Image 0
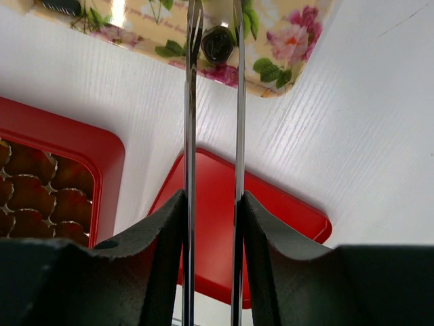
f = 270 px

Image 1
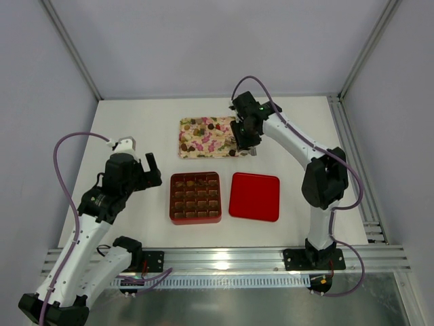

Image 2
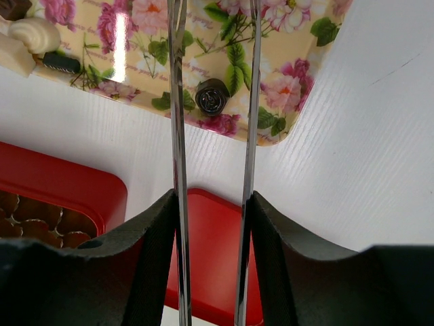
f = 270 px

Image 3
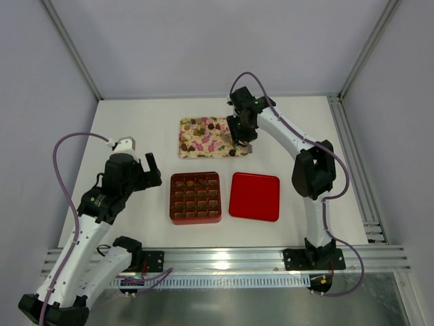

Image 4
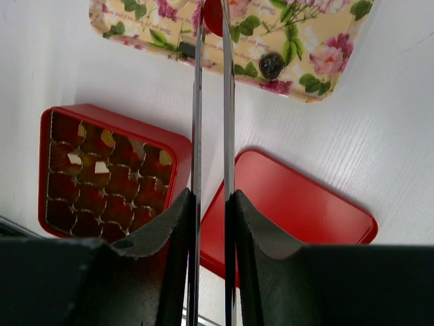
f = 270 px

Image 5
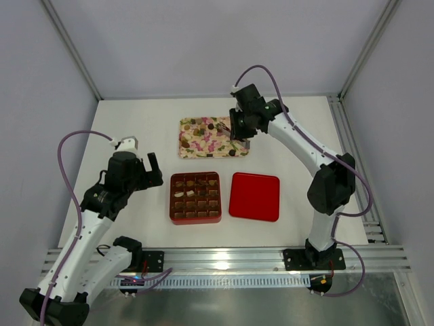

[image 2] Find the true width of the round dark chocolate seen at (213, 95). 1.0 inches
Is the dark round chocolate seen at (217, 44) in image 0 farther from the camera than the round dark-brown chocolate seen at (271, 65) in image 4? no
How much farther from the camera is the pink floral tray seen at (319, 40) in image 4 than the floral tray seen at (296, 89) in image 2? 2.4 inches
